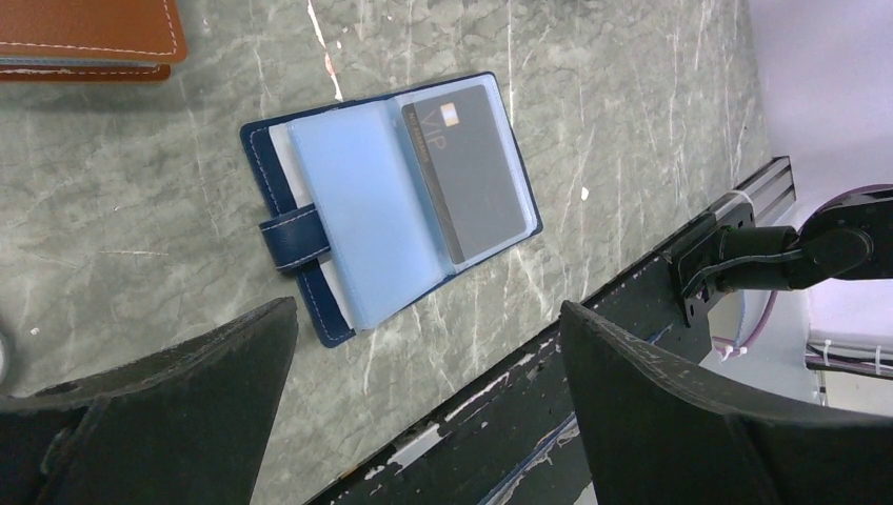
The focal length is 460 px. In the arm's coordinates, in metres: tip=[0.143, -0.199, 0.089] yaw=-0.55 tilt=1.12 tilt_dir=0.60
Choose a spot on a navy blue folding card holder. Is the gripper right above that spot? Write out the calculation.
Navy blue folding card holder: at (392, 174)
Where the gripper would land: (334, 302)
Error right in the image ≈ 0.025 m
Error up in the image ≈ 0.061 m
Image right, in the arm's axes = (cos(yaw), sin(yaw)) = (cos(-0.55), sin(-0.55)) = (0.853, -0.523)
Image up, in the arm's axes = (-sin(yaw), cos(yaw)) = (0.523, 0.853)
Move = error right * image right + error up * image up = 0.025 * (0.853, -0.523) + 0.061 * (0.523, 0.853) = (0.053, 0.039) m
Target = tip + move = (0.143, -0.199) + (0.053, 0.039) = (0.196, -0.160) m
Distance to move = sqrt(0.053^2 + 0.039^2) = 0.066 m
Lined up (within 0.02 m)? 0.066 >= 0.02, so no
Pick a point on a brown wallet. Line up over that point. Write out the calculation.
Brown wallet: at (82, 41)
Where the gripper would land: (334, 302)
Error right in the image ≈ -0.093 m
Error up in the image ≈ 0.080 m
Image right, in the arm's axes = (cos(yaw), sin(yaw)) = (cos(-0.55), sin(-0.55)) = (0.853, -0.523)
Image up, in the arm's axes = (-sin(yaw), cos(yaw)) = (0.523, 0.853)
Move = error right * image right + error up * image up = -0.093 * (0.853, -0.523) + 0.080 * (0.523, 0.853) = (-0.037, 0.117) m
Target = tip + move = (0.143, -0.199) + (-0.037, 0.117) = (0.106, -0.082) m
Distance to move = sqrt((-0.037)^2 + 0.117^2) = 0.123 m
Lined up to begin with (within 0.02 m)? 0.123 >= 0.02, so no
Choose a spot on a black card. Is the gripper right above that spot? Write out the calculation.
Black card: at (451, 121)
Where the gripper would land: (334, 302)
Error right in the image ≈ 0.059 m
Error up in the image ≈ 0.094 m
Image right, in the arm's axes = (cos(yaw), sin(yaw)) = (cos(-0.55), sin(-0.55)) = (0.853, -0.523)
Image up, in the arm's axes = (-sin(yaw), cos(yaw)) = (0.523, 0.853)
Move = error right * image right + error up * image up = 0.059 * (0.853, -0.523) + 0.094 * (0.523, 0.853) = (0.099, 0.049) m
Target = tip + move = (0.143, -0.199) + (0.099, 0.049) = (0.242, -0.150) m
Distance to move = sqrt(0.099^2 + 0.049^2) = 0.110 m
Lined up (within 0.02 m)? 0.110 >= 0.02, so no
